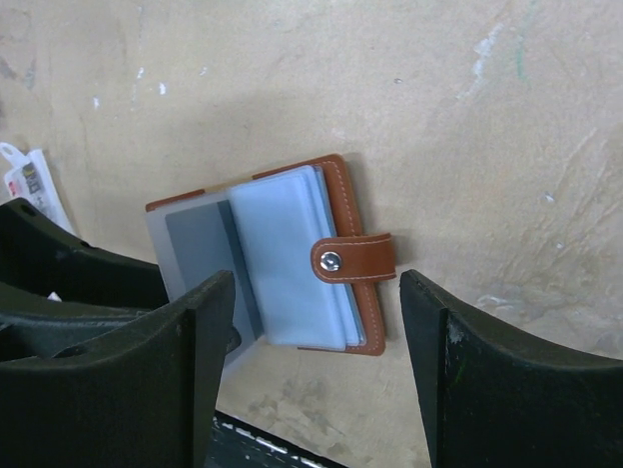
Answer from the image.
Which is the far one, point column 575, row 50 or point column 311, row 258? Return JSON. Answer: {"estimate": "point column 311, row 258"}
From point column 129, row 295, how far is point column 311, row 258? Measure in cm. Return JSON. Answer: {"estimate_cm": 10.2}
Point column 147, row 451 to point column 418, row 49, how far? Measure in cm. Return JSON. Answer: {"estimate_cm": 16.9}
Which one is closer up, point column 528, row 20 or point column 129, row 295? Return JSON. Answer: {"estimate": "point column 528, row 20"}
Camera distance of point column 244, row 222? Measure in cm. Return JSON. Answer: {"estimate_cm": 22.0}
What's the distance to point column 147, row 451 from the camera position? Measure in cm. Return JSON. Answer: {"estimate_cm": 7.7}
